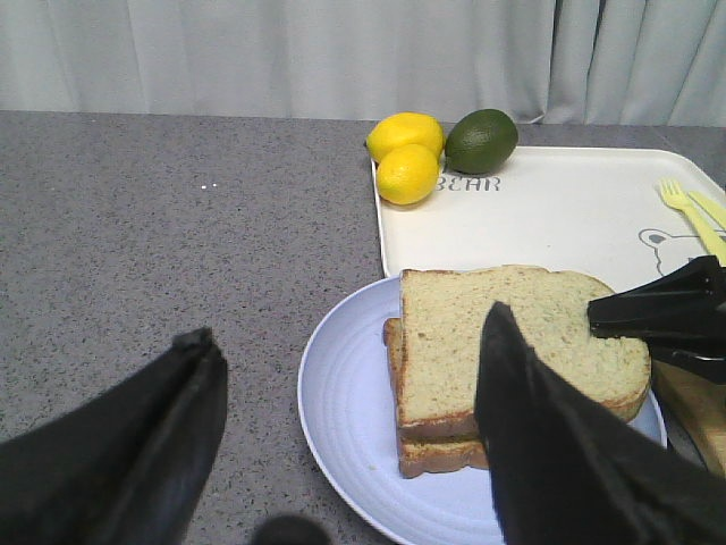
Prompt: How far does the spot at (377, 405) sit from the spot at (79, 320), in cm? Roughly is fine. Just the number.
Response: 24

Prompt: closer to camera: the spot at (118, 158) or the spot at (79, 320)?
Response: spot at (79, 320)

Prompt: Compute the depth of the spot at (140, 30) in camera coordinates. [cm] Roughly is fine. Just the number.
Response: 65

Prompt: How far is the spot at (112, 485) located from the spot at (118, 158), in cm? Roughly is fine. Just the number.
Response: 62

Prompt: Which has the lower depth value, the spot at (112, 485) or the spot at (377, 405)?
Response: spot at (112, 485)

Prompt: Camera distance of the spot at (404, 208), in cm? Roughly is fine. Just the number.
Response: 57

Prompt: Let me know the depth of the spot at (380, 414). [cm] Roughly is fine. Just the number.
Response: 36

